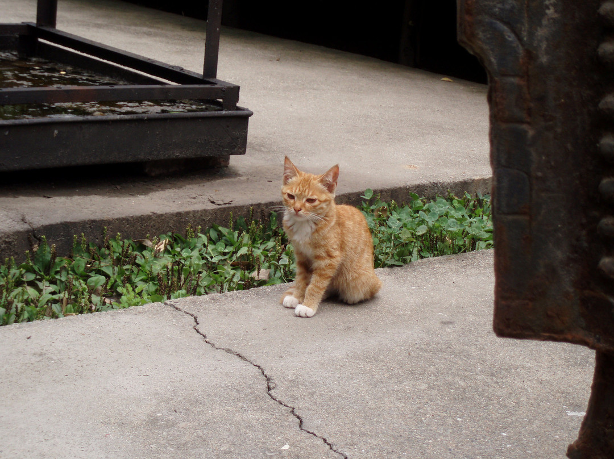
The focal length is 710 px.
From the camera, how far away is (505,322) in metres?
1.29

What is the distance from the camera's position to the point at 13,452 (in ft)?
7.36

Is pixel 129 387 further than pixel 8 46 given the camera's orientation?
No

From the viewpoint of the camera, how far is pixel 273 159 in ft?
17.6

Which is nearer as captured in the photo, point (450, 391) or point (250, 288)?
point (450, 391)

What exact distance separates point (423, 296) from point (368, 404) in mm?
1155

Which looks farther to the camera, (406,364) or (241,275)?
(241,275)

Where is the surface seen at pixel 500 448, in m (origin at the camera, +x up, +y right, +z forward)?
(-0.75, 0.66, 2.44)

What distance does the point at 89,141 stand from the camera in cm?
418

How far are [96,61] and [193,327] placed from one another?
3950mm

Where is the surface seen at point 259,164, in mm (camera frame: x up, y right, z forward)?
(474, -346, 5199)

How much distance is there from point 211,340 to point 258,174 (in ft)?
6.84

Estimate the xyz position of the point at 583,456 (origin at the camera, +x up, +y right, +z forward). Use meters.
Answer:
(-0.45, 0.55, 1.41)

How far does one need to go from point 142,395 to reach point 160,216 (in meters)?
1.61

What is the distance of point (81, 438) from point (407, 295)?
191 cm

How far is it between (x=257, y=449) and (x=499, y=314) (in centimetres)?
131

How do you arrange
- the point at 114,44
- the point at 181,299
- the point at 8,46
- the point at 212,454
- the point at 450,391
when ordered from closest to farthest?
the point at 212,454 < the point at 450,391 < the point at 181,299 < the point at 8,46 < the point at 114,44

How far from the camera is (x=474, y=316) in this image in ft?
11.5

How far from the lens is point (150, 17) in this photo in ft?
39.8

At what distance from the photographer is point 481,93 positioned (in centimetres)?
869

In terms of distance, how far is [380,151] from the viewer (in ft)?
19.1

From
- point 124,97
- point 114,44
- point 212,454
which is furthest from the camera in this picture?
point 114,44

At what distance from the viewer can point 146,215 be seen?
402 cm
